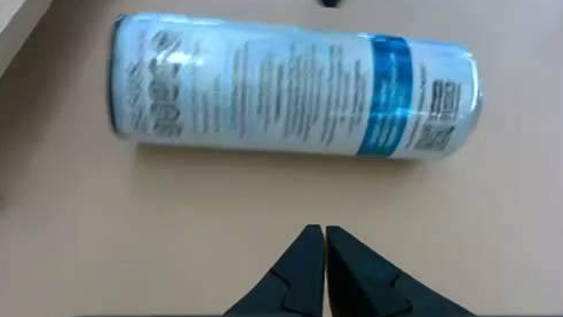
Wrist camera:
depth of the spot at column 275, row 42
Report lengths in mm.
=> It's 153 millimetres away.
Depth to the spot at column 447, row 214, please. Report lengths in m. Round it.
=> Estimated at 0.18 metres.
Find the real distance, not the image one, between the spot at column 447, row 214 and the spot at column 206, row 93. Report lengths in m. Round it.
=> 0.13 metres
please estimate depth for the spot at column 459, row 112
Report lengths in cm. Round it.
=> Estimated at 16 centimetres.
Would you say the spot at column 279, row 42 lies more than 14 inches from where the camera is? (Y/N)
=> N
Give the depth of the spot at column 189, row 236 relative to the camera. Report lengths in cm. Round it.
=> I'd say 16 centimetres.
